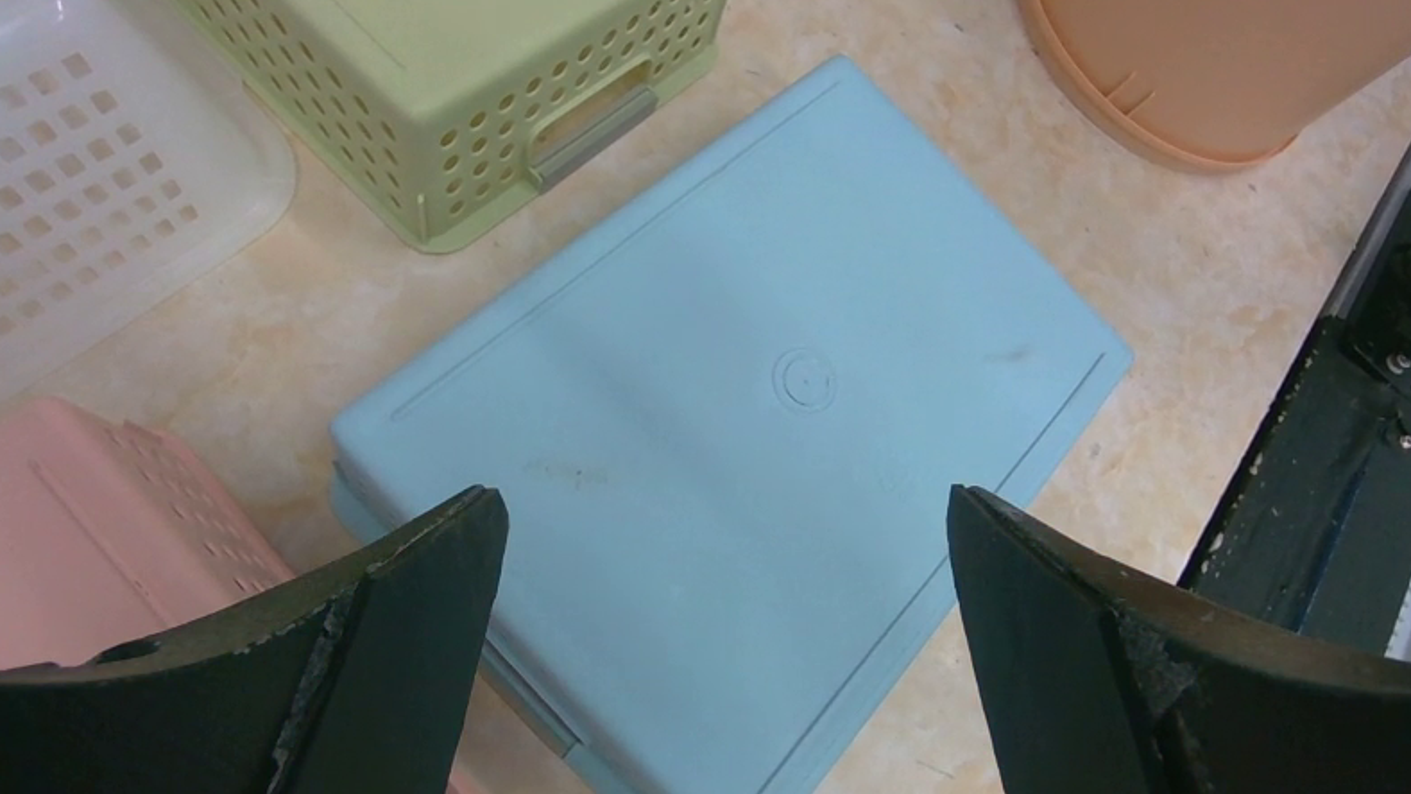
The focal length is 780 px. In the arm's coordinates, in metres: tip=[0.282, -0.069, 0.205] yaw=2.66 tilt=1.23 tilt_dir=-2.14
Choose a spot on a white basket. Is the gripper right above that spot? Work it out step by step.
White basket: at (122, 163)
Spot straight below the gripper: (642, 578)
Gap right in the picture: about -0.187 m
Gap up in the picture: about 0.140 m
Picture right, in the arm's axes = (cos(yaw), sin(yaw)) = (cos(2.66), sin(2.66)) = (-0.886, 0.463)
Picture up, in the arm's axes = (-sin(yaw), cos(yaw)) = (-0.463, -0.886)
Move = gap right * picture right + gap up * picture up = -0.187 * (-0.886, 0.463) + 0.140 * (-0.463, -0.886) = (0.101, -0.211) m
Target = tip + move = (0.282, -0.069) + (0.101, -0.211) = (0.383, -0.280) m
Length of the move = sqrt(0.101^2 + (-0.211)^2) = 0.234 m
Lined up (within 0.02 m)? 0.234 >= 0.02, so no
